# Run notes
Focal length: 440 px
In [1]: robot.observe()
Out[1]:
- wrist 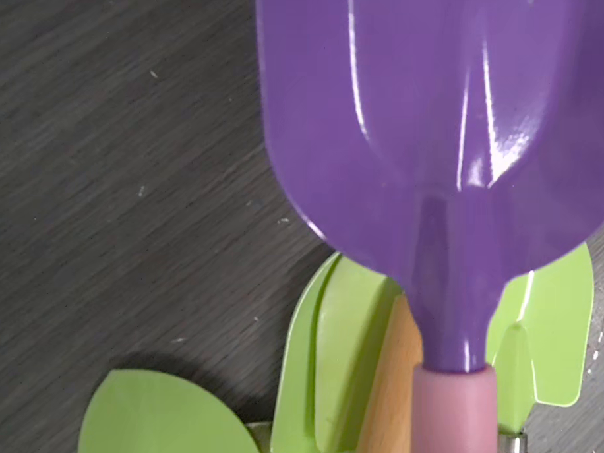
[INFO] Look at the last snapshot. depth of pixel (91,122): 20.1 cm
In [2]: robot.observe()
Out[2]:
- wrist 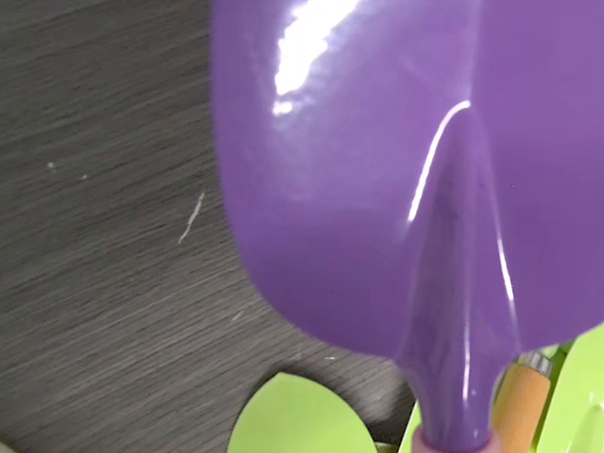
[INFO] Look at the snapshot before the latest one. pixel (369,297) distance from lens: 18.0 cm
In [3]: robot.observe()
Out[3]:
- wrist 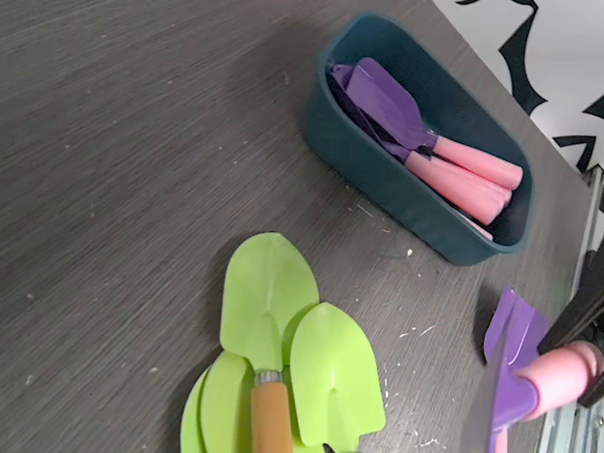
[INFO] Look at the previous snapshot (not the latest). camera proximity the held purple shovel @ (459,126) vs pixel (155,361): The held purple shovel @ (459,126)
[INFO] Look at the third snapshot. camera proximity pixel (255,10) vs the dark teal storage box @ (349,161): The dark teal storage box @ (349,161)
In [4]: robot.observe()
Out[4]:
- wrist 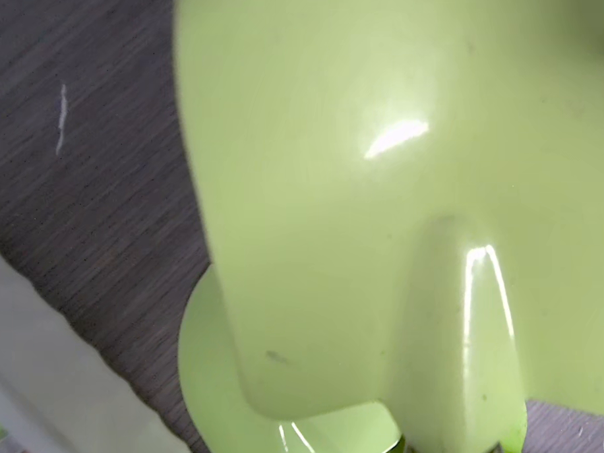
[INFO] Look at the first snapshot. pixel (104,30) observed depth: 20.2 cm
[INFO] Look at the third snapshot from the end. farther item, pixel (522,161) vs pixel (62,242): Pixel (62,242)
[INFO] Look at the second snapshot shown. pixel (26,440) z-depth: 22.1 cm
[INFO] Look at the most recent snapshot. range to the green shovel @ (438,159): 5.3 cm
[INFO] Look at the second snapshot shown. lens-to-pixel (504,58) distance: 5.6 cm
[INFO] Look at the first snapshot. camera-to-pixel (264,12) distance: 9.2 cm
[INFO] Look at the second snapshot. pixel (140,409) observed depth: 21.7 cm
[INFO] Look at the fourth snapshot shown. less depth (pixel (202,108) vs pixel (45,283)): Pixel (202,108)
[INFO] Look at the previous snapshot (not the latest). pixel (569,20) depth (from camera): 60.5 cm
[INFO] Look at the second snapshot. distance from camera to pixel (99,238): 22.2 cm
